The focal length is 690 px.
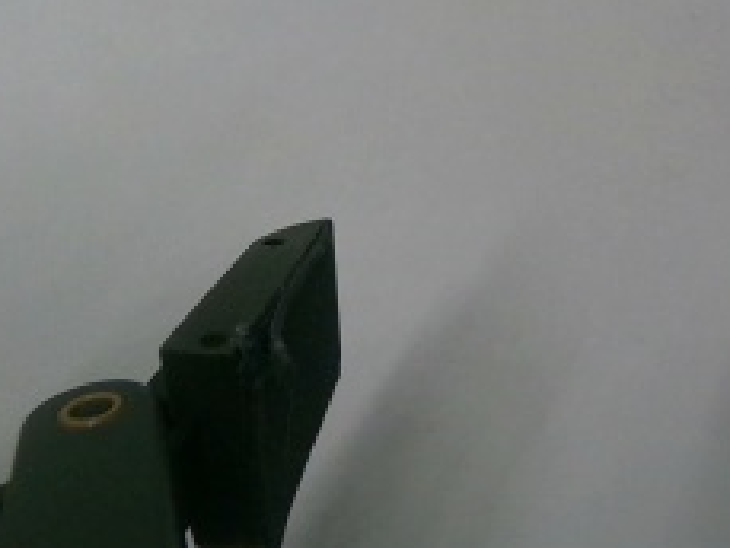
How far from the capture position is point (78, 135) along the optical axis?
166mm

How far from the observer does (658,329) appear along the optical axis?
14.6 centimetres

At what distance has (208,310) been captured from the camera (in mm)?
79

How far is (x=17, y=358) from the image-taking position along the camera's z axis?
0.140 meters

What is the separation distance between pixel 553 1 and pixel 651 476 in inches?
5.45

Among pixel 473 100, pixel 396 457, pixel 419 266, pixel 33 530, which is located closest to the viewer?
pixel 33 530

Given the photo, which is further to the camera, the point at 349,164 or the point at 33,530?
the point at 349,164

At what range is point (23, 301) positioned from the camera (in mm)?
145

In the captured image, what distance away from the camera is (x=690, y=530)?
0.411ft

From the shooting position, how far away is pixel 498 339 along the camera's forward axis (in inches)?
5.67

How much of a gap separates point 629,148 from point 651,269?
36mm

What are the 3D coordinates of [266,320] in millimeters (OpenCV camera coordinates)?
(-10, 5, 77)

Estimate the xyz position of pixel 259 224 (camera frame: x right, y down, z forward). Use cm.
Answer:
(-2.2, -1.1, 15.6)

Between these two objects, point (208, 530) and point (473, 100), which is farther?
point (473, 100)

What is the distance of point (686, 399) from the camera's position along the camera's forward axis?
5.43 inches

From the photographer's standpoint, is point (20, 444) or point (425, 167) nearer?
point (20, 444)

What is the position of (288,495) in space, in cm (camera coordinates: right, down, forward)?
(-0.8, 2.5, 8.2)

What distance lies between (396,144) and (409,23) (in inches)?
1.70

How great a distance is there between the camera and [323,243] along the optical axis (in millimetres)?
97

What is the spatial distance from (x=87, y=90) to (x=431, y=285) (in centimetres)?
9.3

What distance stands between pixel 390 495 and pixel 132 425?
0.069m

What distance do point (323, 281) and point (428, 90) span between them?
0.318 ft

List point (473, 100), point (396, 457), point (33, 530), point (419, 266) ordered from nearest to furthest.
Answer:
1. point (33, 530)
2. point (396, 457)
3. point (419, 266)
4. point (473, 100)
